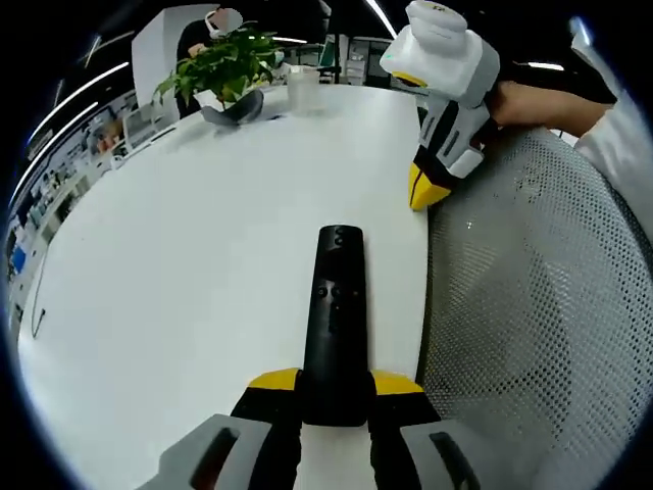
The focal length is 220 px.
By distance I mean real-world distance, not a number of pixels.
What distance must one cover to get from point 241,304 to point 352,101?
2.524 feet

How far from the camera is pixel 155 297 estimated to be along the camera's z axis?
0.484ft

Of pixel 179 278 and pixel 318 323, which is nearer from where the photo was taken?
pixel 318 323

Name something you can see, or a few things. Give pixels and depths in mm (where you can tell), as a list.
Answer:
- round white table (184,265): 170 mm
- white sleeve (622,143)
- grey pot (234,108): 431 mm

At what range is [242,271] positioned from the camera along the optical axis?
0.170m

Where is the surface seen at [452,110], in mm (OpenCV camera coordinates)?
(96, -128, 128)

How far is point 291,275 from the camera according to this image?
0.556 ft

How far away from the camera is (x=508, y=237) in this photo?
126 mm

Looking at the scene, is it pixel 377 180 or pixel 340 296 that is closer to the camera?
pixel 340 296

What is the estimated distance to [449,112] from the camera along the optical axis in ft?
0.433

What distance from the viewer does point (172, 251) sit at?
0.592 feet

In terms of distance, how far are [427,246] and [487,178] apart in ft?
0.298

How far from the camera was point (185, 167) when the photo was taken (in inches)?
11.83

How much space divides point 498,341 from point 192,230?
11.80 inches

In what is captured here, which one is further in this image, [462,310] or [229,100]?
[229,100]

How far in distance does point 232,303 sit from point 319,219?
4.46 inches

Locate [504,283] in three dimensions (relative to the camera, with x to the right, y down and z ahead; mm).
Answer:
(122, 14, 123)

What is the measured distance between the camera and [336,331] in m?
0.115
